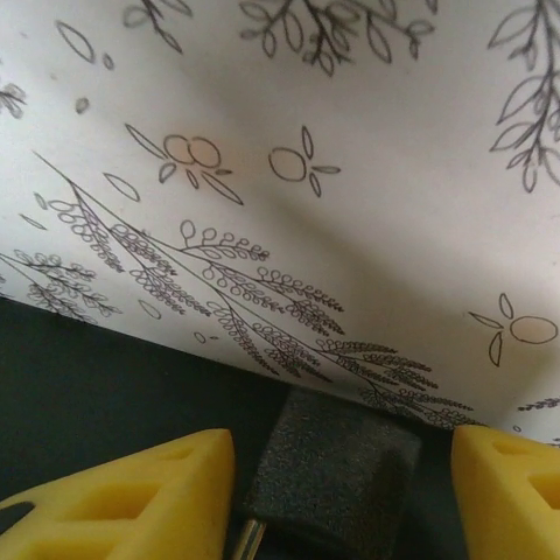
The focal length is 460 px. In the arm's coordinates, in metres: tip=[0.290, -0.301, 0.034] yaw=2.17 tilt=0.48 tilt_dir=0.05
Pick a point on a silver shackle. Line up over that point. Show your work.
Silver shackle: at (245, 543)
Going straight down, the gripper lands at: (363, 370)
Offset right in the image ≈ -0.016 m
Offset up in the image ≈ -0.015 m
Image right, in the arm's axes = (cos(yaw), sin(yaw)) = (cos(2.17), sin(2.17)) = (-0.564, 0.826)
Image up, in the arm's axes = (-sin(yaw), cos(yaw)) = (-0.826, -0.564)
Move = offset right × image right + offset up × image up = -0.016 × (-0.564, 0.826) + (-0.015) × (-0.826, -0.564) = (0.021, -0.005) m
Target = tip + move = (0.290, -0.301) + (0.021, -0.005) = (0.311, -0.306) m
Distance to move = √(0.021² + (-0.005)²) = 0.022 m
Lined up to begin with (within 0.02 m)? 0.022 ≥ 0.02, so no
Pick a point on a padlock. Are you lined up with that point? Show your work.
Padlock: at (331, 473)
Going straight down, the gripper lands at: (363, 370)
Offset right in the image ≈ -0.002 m
Offset up in the image ≈ -0.010 m
Image right, in the arm's axes = (cos(yaw), sin(yaw)) = (cos(2.17), sin(2.17)) = (-0.564, 0.826)
Image up, in the arm's axes = (-sin(yaw), cos(yaw)) = (-0.826, -0.564)
Move = offset right × image right + offset up × image up = -0.002 × (-0.564, 0.826) + (-0.010) × (-0.826, -0.564) = (0.009, 0.004) m
Target = tip + move = (0.290, -0.301) + (0.009, 0.004) = (0.299, -0.297) m
Distance to move = √(0.009² + 0.004²) = 0.010 m
Lined up (within 0.02 m)? 0.010 < 0.02, so yes
